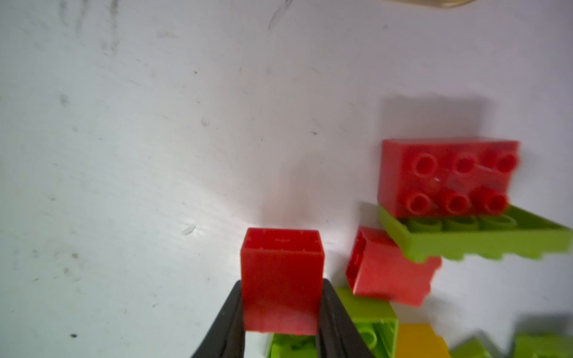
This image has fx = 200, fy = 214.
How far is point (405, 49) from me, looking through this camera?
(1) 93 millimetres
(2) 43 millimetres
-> 1
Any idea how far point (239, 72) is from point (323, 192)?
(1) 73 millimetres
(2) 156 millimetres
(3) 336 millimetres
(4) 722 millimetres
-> 1
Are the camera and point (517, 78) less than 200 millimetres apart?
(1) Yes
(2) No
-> 1
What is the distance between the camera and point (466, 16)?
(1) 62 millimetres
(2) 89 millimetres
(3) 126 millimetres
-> 2
